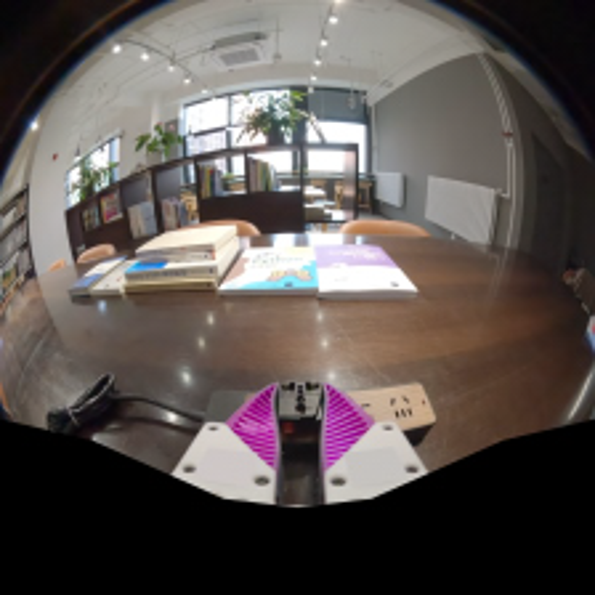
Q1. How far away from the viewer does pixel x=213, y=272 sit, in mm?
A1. 463 mm

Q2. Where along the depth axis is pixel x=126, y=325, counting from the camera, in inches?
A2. 14.0 in

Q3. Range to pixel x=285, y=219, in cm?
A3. 156.4 cm

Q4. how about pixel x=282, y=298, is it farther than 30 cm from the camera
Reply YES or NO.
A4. YES

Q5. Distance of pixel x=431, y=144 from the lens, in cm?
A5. 258.6 cm

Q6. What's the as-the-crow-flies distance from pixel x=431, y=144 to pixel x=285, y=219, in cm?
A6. 305.3 cm

